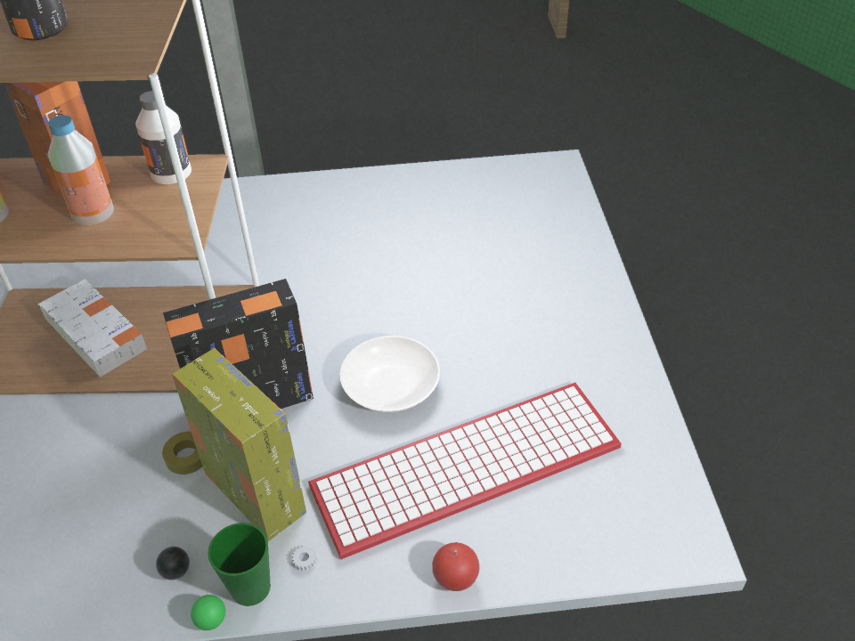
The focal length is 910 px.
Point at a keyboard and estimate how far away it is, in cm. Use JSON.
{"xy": [460, 468], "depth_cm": 128.9}
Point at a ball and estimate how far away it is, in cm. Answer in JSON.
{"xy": [207, 612], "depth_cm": 111.9}
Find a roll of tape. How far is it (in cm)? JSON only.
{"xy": [176, 447], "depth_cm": 133.2}
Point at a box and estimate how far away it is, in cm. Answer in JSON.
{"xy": [248, 338], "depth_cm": 127.1}
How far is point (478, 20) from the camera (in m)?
3.62
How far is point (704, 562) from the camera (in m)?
1.20
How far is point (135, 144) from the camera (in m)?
3.06
